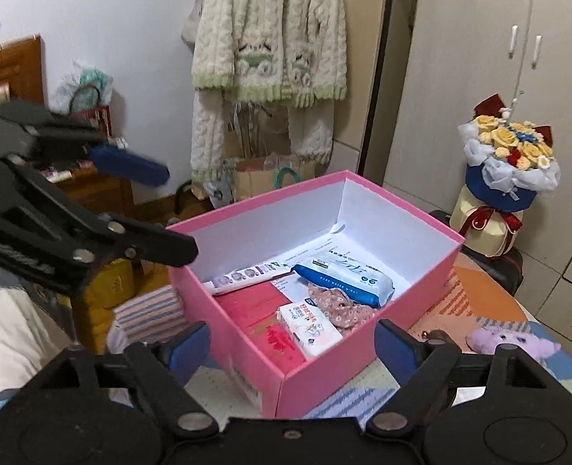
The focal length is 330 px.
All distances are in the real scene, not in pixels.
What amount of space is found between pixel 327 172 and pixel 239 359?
4.233ft

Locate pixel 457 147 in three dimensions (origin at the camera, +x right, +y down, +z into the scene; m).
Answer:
(0.532, -0.272, 0.907)

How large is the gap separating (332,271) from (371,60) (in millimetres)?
1019

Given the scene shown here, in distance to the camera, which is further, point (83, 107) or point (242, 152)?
point (242, 152)

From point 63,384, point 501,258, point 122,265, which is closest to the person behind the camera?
point 63,384

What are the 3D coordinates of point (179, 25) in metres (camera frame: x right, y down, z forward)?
(-0.498, -0.980, 1.274)

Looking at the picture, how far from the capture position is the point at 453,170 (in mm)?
946

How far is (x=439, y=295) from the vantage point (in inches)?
17.41

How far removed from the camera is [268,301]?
403 millimetres

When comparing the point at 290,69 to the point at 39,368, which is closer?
the point at 39,368

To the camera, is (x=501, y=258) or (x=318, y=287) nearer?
(x=318, y=287)

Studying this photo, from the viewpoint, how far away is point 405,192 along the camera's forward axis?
110.1 cm

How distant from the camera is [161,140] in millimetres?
1551

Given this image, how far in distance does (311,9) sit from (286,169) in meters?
0.618

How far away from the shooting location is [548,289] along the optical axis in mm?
816

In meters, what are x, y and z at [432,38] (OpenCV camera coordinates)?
(0.443, -0.603, 0.815)

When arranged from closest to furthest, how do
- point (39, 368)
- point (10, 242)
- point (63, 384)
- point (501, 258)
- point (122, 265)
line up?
point (63, 384) → point (10, 242) → point (39, 368) → point (501, 258) → point (122, 265)

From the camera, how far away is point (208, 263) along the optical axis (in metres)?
0.392

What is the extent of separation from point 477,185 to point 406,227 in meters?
0.401

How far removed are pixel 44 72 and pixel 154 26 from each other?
530 millimetres

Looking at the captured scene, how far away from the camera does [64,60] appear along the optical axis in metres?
1.038

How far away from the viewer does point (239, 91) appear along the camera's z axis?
0.998 meters

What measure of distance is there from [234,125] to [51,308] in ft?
3.896
